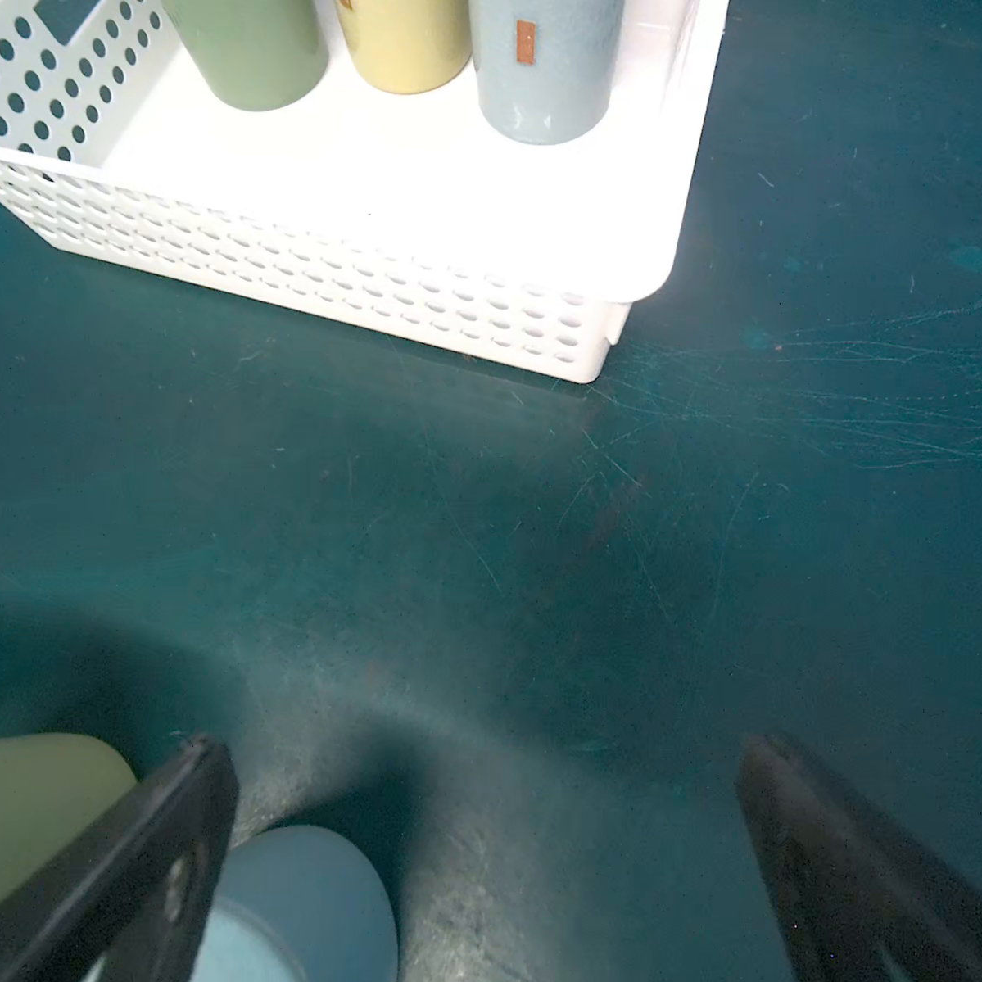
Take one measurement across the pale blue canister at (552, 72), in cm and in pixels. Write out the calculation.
Real size: about 7.4 cm
Opposite edges: (477, 72), (613, 72)
Size in pixels = 613 - 477 = 136 px
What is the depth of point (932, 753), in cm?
21.8
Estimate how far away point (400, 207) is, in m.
0.314
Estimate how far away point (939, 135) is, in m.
0.315
